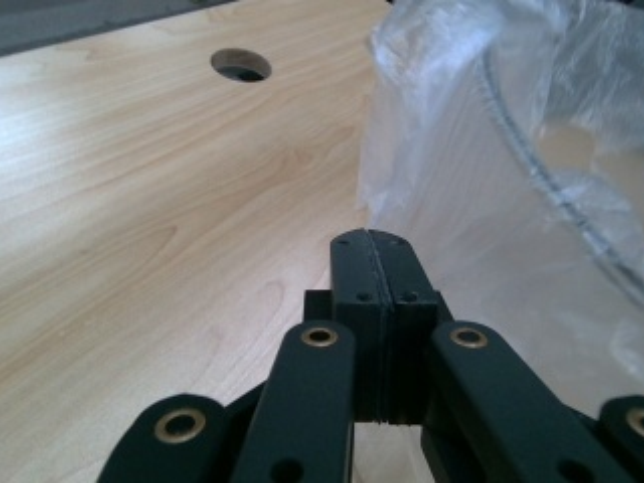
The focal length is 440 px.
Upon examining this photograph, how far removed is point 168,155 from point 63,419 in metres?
0.16

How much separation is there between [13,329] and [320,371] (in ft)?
0.59

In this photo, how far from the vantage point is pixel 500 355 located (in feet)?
0.22

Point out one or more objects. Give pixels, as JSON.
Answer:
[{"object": "film", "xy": [526, 172]}]

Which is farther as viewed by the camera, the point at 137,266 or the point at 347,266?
the point at 137,266

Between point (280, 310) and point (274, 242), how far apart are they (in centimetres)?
4.4

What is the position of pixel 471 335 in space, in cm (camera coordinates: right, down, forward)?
(2.6, 1.6, 7.5)

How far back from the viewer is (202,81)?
330 mm

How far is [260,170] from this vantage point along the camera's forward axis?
0.931ft

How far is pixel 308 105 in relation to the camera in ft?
1.12

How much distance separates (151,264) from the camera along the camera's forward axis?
22.3cm

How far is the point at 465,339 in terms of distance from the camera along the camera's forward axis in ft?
0.24

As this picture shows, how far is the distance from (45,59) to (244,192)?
177mm

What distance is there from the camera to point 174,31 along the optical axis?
1.194 feet

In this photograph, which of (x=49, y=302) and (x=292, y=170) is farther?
(x=292, y=170)

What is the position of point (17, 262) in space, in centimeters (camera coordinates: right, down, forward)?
(-14.4, 1.0, 20.7)

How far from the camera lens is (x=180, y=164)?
10.65 inches

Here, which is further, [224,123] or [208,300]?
[224,123]
